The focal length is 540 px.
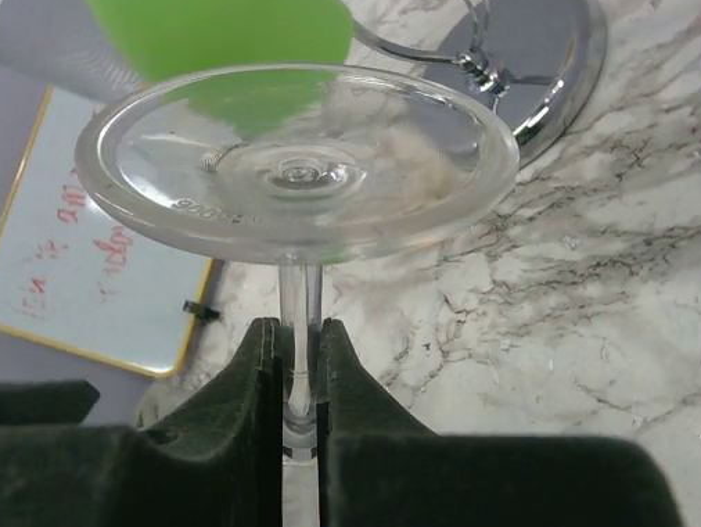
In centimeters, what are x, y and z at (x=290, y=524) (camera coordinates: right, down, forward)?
(-4.7, 20.4, 42.0)

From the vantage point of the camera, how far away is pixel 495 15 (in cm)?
38.3

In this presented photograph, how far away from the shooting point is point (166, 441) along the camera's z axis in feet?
0.226

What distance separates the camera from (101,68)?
264 mm

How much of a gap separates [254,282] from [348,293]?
17.8 centimetres

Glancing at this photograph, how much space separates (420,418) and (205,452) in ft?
1.008

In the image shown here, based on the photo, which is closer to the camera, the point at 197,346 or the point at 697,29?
the point at 697,29

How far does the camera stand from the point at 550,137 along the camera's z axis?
0.336m

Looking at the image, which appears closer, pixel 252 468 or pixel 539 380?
pixel 252 468

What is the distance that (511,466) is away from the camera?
32mm

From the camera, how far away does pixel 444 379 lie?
1.138 feet

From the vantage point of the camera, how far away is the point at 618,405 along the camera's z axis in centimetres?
26.0

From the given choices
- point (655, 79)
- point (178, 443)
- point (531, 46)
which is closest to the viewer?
point (178, 443)

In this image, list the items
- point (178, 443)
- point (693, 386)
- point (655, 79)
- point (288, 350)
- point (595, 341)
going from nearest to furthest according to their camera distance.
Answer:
point (178, 443) → point (288, 350) → point (693, 386) → point (595, 341) → point (655, 79)

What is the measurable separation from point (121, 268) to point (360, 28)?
0.447 metres

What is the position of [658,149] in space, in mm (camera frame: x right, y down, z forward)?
(159, -59, 286)

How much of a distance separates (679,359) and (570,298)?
0.063 m

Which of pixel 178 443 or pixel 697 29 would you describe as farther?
pixel 697 29

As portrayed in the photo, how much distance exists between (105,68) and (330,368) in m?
0.231

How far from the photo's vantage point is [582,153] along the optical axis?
0.321 meters

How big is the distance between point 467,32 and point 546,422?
27.3 centimetres

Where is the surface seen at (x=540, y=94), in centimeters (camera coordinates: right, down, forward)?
(11.6, -10.3, 33.5)

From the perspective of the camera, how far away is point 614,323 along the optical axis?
0.901ft
